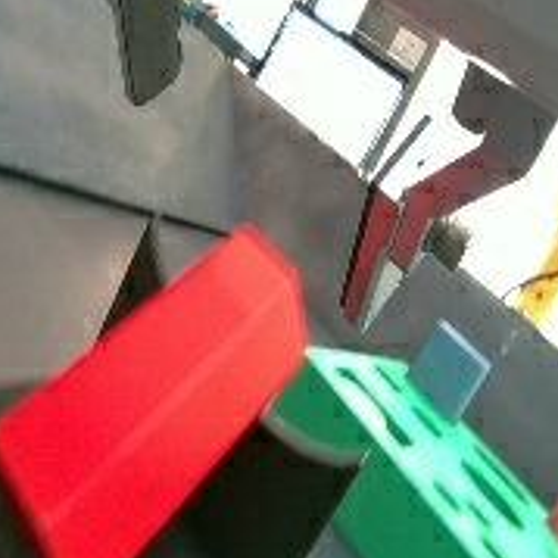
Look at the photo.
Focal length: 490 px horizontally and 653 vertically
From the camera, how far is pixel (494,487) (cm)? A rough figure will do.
40
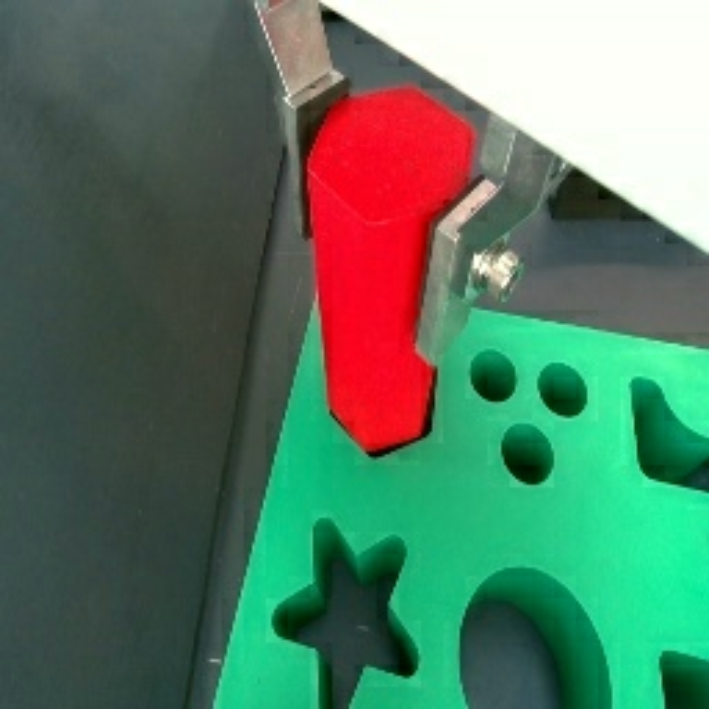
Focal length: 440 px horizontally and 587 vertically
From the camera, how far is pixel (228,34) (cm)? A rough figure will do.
34
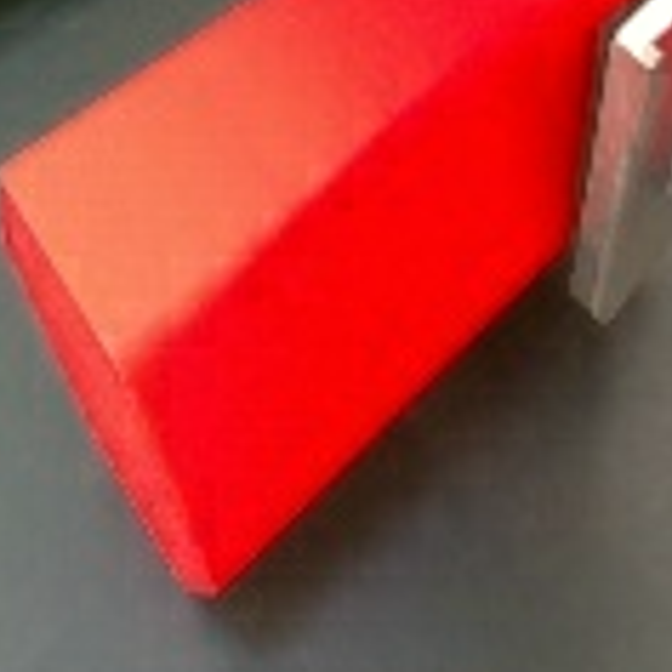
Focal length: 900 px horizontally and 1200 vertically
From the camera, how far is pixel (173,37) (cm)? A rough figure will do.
19
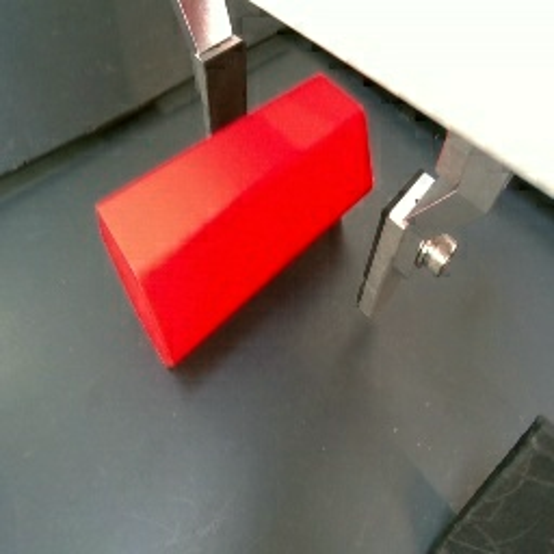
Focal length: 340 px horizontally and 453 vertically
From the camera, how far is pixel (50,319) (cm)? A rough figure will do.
14
